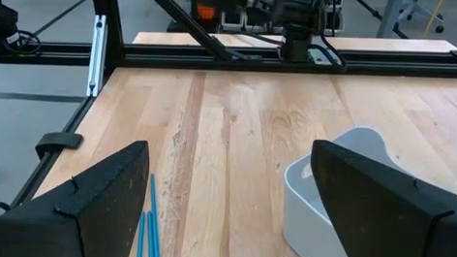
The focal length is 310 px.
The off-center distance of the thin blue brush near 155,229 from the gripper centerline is 0.058 meters to the left.
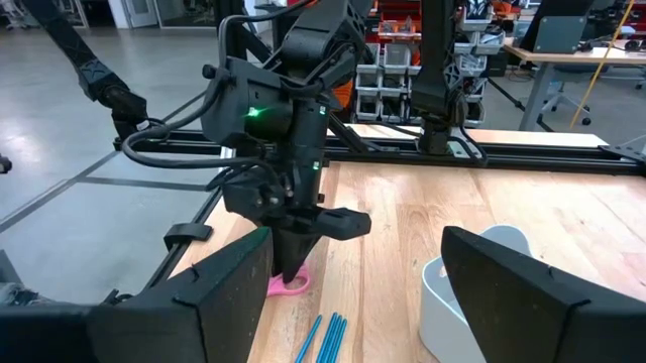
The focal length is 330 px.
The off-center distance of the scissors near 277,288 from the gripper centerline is 0.066 meters to the left.
